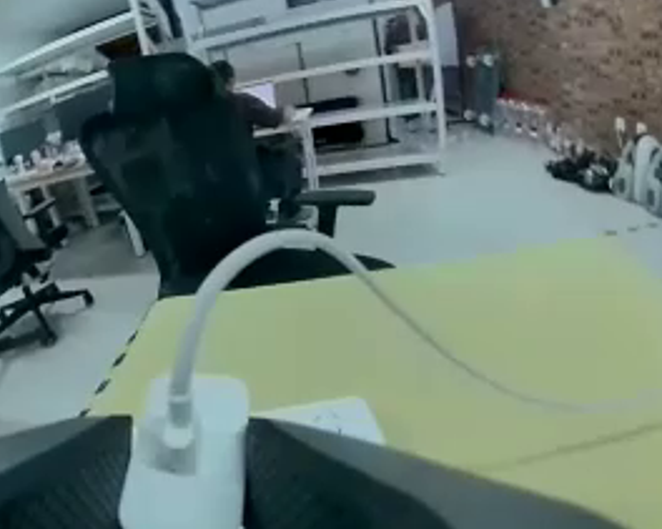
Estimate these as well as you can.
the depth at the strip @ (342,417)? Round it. 0.27 m
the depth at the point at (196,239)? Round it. 0.96 m
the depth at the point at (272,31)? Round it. 2.75 m
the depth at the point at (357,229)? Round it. 2.48 m
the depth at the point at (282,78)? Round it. 2.91 m
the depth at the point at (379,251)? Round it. 2.20 m
